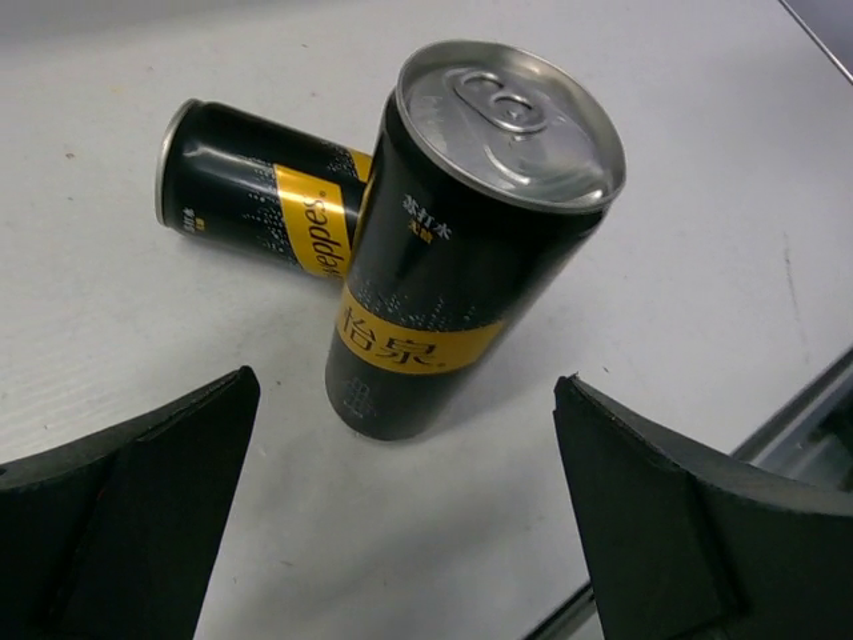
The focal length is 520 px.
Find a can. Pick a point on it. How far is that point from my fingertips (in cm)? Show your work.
Where the fingertips would meet: at (403, 385), depth ≈ 14.9 cm
Can: at (499, 172), depth ≈ 10.5 cm
Forward = object depth − fingertip depth = 10.5 − 14.9 = -4.4 cm
Right of the fingertips ≈ 2.1 cm
Down from the fingertips ≈ -4.8 cm
Total distance = √(forward² + right² + down²) = √((-4.4)² + 2.1² + (-4.8)²) = 6.8 cm
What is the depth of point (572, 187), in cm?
11.0
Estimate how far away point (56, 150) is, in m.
0.234
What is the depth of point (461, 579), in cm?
21.7
